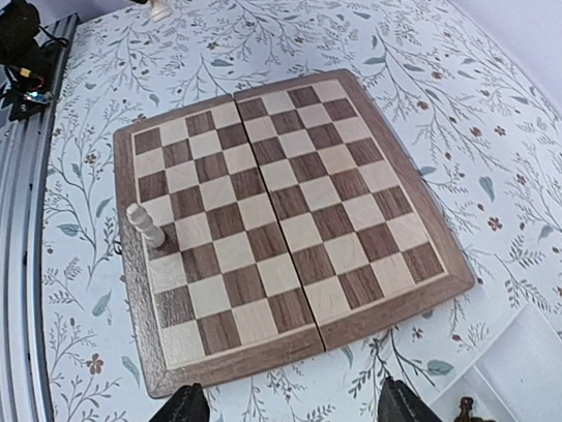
the point at [282, 253] z distance from camera:
287 millimetres.
the point at [91, 41] → the point at [291, 231] length:
516 millimetres.
farther object (the point at [418, 267] | the point at [121, 191]):
The point at [121, 191].
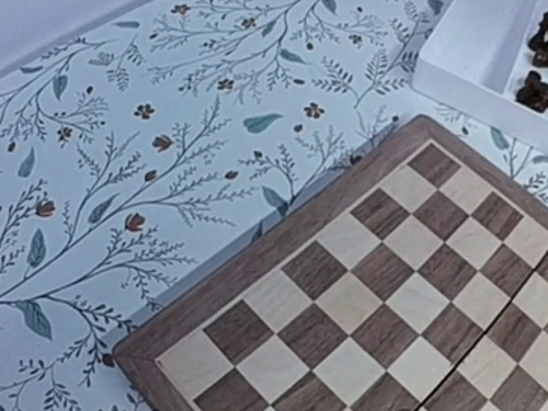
the point at [183, 244] z distance from camera:
352 millimetres.
the point at [431, 77] → the point at [193, 225] length:
232 millimetres.
farther object (the point at [193, 225] | the point at [350, 381]):
The point at [193, 225].
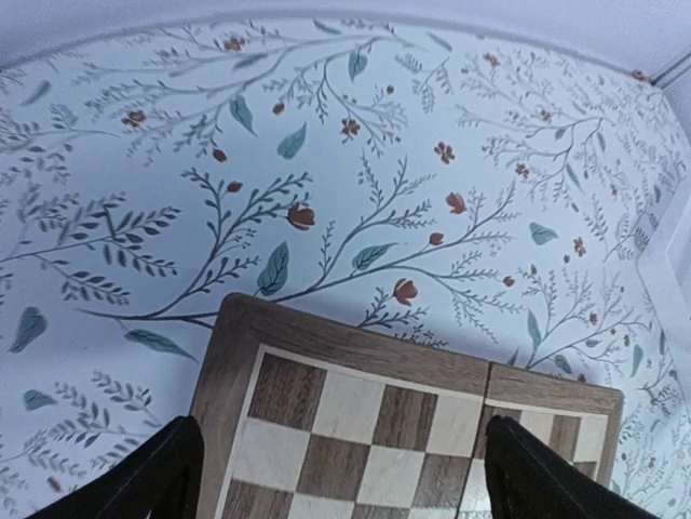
the point at [486, 238] z distance from camera:
238 millimetres.
the point at [569, 306] → the point at [531, 188] length:
97 millimetres.
farther object (the point at [87, 83] | the point at [531, 188]):
The point at [531, 188].
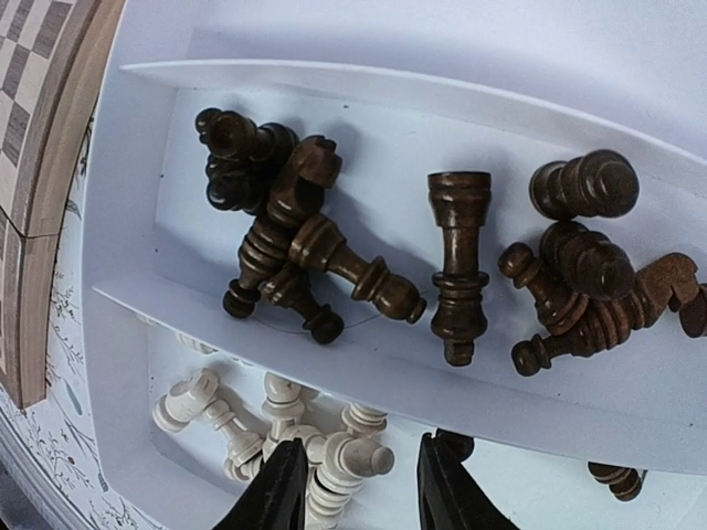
the point at [347, 424] z distance from camera:
112 millimetres.
the point at [236, 300] → the point at [66, 477] length:
285 millimetres.
farther object (the point at [236, 300] | the point at [386, 72]):
The point at [236, 300].
